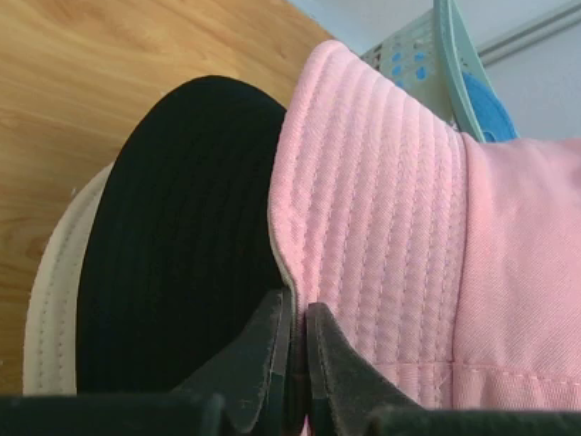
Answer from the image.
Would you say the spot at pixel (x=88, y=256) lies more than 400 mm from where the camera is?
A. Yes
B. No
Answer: B
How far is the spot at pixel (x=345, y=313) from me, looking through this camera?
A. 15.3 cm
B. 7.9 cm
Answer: A
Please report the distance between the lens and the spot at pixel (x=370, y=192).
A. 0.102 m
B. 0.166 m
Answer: B
